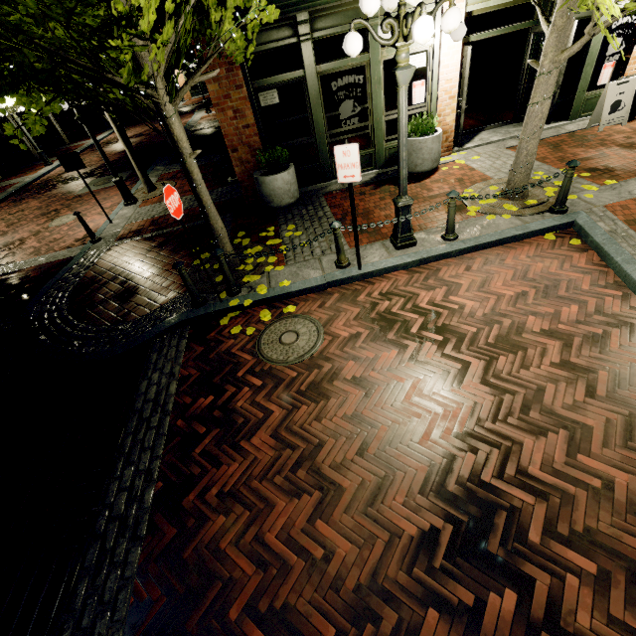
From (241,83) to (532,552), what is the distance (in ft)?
29.5

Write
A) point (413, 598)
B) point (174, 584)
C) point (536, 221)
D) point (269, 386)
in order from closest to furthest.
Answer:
point (413, 598) → point (174, 584) → point (269, 386) → point (536, 221)

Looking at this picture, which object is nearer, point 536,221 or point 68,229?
point 536,221

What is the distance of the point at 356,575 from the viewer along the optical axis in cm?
259

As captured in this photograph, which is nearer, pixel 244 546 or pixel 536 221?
pixel 244 546

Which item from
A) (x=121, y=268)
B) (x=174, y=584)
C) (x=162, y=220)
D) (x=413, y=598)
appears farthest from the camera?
(x=162, y=220)

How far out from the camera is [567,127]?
8.71 meters

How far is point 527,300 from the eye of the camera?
14.7 feet

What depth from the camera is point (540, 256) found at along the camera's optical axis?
5.13 metres

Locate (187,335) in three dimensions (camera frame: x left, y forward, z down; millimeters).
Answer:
(2167, 5273, 288)

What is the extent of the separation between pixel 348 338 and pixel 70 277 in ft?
23.4

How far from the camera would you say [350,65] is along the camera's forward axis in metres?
7.27

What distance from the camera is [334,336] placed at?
15.3 feet

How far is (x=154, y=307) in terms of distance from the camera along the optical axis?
599cm

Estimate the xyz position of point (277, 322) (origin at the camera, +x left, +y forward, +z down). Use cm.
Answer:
(64, 509, 7)

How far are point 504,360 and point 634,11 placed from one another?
4309 millimetres

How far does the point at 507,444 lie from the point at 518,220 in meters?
4.40

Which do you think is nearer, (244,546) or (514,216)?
(244,546)

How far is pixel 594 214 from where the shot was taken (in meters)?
5.48

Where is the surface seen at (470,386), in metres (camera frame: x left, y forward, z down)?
(-1.76, 3.66, 0.78)

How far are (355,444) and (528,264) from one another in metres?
4.02

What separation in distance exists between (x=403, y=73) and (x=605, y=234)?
3.99 m

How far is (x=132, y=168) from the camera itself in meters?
15.7
